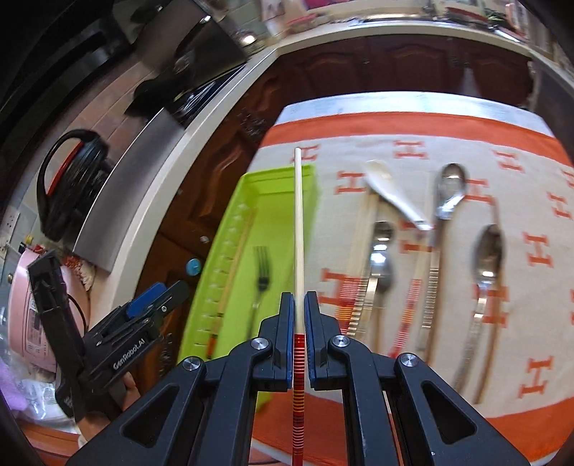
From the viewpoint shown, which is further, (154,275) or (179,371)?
(154,275)

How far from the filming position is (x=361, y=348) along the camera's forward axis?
0.08 metres

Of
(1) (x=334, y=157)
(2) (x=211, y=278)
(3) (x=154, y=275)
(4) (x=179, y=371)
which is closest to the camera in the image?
(4) (x=179, y=371)

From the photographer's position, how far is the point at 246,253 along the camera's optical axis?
1.020 feet

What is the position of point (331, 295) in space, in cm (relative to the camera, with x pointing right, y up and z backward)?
(3.9, -5.4, -23.9)

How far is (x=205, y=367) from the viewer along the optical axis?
0.225 ft

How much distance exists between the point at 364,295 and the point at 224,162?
18.57 inches

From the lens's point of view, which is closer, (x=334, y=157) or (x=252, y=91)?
(x=334, y=157)

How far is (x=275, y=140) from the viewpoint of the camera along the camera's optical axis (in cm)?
41.6

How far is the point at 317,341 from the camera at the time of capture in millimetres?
83

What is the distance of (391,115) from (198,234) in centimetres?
46.7

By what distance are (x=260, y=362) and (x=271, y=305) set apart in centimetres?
19.0

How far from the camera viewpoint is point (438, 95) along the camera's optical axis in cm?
31.6

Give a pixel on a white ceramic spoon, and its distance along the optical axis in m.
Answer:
[387, 189], 0.265 m

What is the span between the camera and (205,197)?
18.62 inches

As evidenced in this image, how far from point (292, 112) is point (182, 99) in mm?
450

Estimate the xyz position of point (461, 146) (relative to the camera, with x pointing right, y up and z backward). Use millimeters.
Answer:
(257, 155, -246)

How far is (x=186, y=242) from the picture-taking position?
0.43 meters
